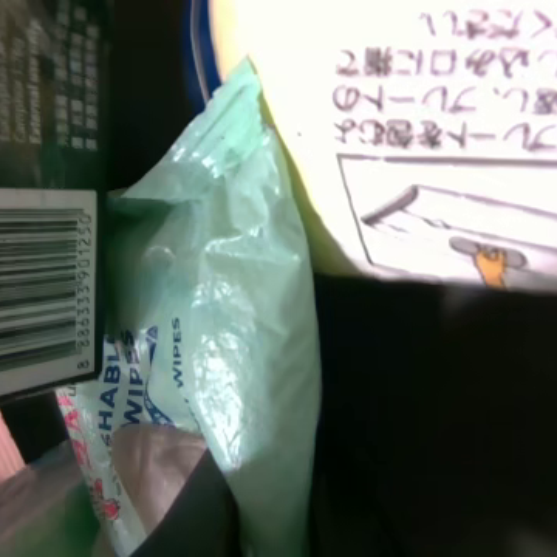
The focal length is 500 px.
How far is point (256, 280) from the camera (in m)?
0.06
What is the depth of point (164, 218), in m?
0.08
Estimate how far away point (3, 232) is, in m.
0.07
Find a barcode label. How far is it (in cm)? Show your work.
Position in the image: (31, 225)
Edge pixels: (30, 189), (35, 385)
Apparent size = √((35 − 30)² + (385 − 189)²) = 196 px
Real size ≈ 3.1 cm
Distance = focal length × real size ÷ apparent size = 500 × 3.1 ÷ 196 = 7.9 cm
